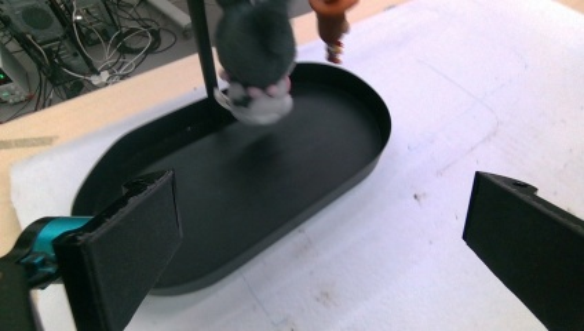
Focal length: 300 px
Operator: Who's farther from the camera here, point (318,202) or point (159,151)?
[A] point (159,151)
[B] point (318,202)
Robot: A
Operator: I need to know which is nearer the camera, point (292,228) or point (43,18).
[A] point (43,18)
[B] point (292,228)
Robot: B
Operator: camera to the tray at (233,193) distance pls
[A] 10.5 in
[B] 50.0 in
[C] 29.8 in
[D] 17.7 in
Robot: A
Operator: Depth reading at point (492,58)?
[A] 16.0 in
[B] 10.6 in
Robot: A
